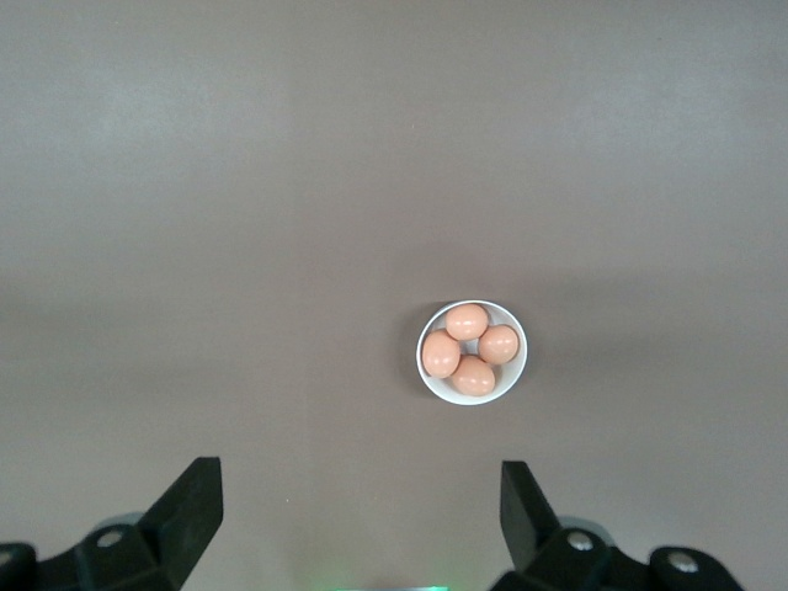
How wide is the brown egg located at (474,378) where the fingers would close on it? No need to be exact. 4 cm
